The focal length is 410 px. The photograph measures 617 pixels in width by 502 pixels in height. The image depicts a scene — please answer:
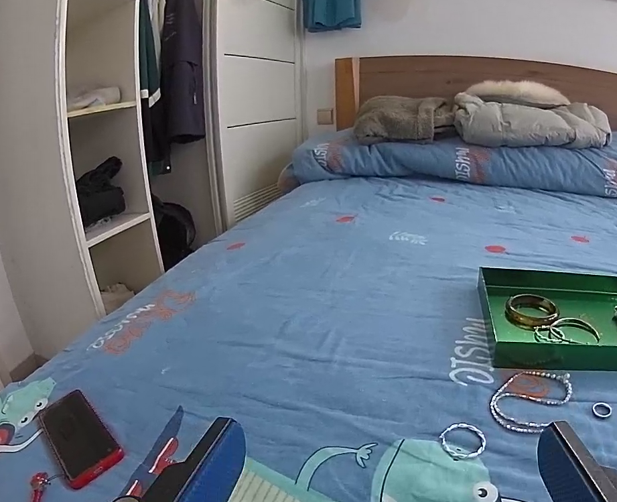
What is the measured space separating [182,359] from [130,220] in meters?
0.893

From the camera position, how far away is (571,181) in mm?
1209

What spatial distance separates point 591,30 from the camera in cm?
139.0

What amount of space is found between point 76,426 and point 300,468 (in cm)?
28.7

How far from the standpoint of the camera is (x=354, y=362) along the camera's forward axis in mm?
454

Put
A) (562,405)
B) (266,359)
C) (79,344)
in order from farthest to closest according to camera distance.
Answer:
(79,344) > (266,359) > (562,405)

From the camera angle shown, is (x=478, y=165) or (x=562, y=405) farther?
(x=478, y=165)

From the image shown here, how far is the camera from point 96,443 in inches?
14.85

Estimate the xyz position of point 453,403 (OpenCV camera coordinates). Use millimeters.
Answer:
(139, 149, 364)

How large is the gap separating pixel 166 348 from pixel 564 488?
0.544 metres

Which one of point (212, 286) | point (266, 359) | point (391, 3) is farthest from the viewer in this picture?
point (391, 3)

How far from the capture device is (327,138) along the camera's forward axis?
1.623m

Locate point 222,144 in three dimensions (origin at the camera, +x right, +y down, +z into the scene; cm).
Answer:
(-34.4, -41.4, 154.8)

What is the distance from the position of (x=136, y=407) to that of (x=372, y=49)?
1.915m

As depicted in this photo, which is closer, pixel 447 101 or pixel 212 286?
pixel 212 286

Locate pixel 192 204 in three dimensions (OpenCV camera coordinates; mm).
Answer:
(-486, -201, 1673)

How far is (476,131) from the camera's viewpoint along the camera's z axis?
131.4 centimetres

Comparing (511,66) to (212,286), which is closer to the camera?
(212,286)

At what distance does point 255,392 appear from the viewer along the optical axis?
0.429 m

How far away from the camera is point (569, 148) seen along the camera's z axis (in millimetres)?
1232

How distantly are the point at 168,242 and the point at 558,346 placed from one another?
4.787ft

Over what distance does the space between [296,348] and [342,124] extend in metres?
1.679

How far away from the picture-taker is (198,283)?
2.447 feet
